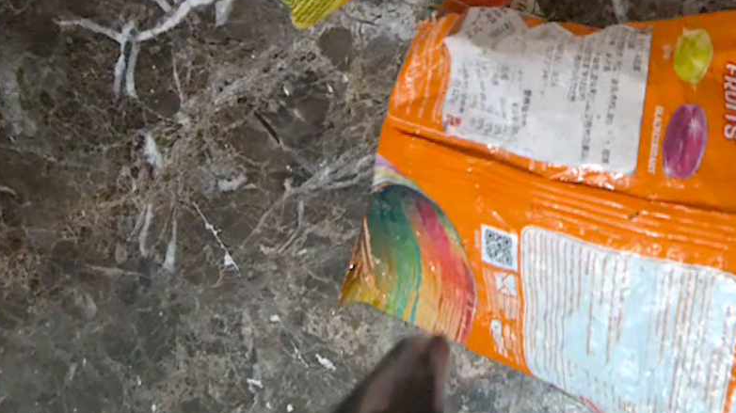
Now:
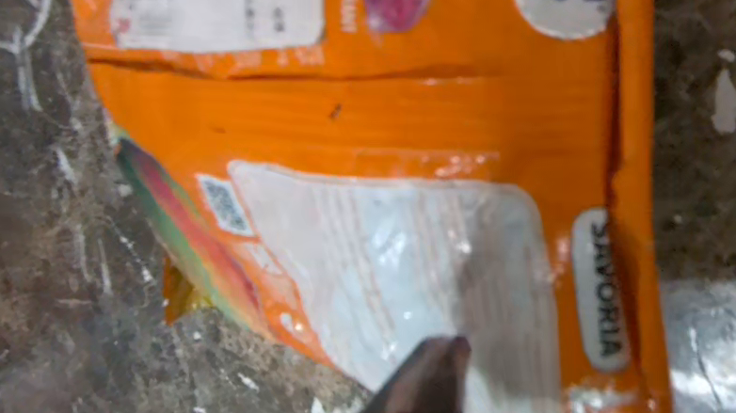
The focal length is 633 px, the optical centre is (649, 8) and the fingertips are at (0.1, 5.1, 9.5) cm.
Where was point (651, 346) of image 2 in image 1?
out of view
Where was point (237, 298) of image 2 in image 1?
[443, 304]
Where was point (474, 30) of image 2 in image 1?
[722, 186]
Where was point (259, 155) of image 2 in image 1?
[556, 226]
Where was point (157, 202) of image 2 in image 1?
[414, 231]
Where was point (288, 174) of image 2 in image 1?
[576, 241]
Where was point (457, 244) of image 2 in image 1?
[685, 300]
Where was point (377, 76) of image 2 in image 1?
[664, 201]
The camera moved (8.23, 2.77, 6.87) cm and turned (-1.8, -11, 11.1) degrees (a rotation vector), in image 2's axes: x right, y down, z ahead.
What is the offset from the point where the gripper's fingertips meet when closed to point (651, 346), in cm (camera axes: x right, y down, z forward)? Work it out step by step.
Match in image 1: out of view, so can't triangulate
Depth ≈ 8.7 cm
Right of the camera ≈ 0.0 cm
Down from the camera ≈ 4.3 cm
From the fingertips = (right, down, depth) - fingertips = (0.0, 4.3, 8.7) - (0.1, 5.1, 9.5) = (-0.1, -0.8, -0.8) cm
Would the fingertips close on that exact spot? maybe
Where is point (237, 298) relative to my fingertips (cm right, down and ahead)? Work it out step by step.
Match in image 1: (443, 304)
Lens distortion: small
With the camera's turn undone = (443, 304) rotated by (1.8, 11, -11.1) degrees = (627, 292)
Shift in x = 627 - 237 = 390 px
Pixels from centre = 627 - 649 = -22 px
Depth = (focal length * move right - pixels from centre * move ahead) / shift = (633 * 8.23 - (-22) * 6.87) / 390 = (5209.59 - (-151.14)) / 390 = 5360.73 / 390 = 13.7 cm
Right of the camera ≈ -9.0 cm
Down from the camera ≈ 5.9 cm
From the fingertips = (right, down, depth) - fingertips = (-9.0, 5.9, 13.7) - (0.1, 5.1, 9.5) = (-9.1, 0.8, 4.2) cm
Would the fingertips close on that exact spot? no
